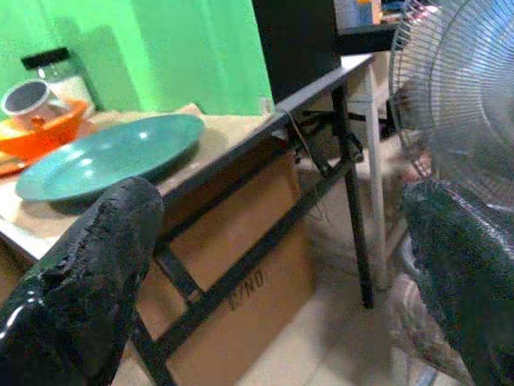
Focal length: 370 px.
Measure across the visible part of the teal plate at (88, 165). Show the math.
Real size ≈ 23.0 cm
Edge pixels: (15, 187), (202, 131)
Apparent size = √((202 - 15)² + (187 - 131)²) = 195 px
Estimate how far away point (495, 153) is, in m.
0.433
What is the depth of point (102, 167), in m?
0.489
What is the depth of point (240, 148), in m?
0.483
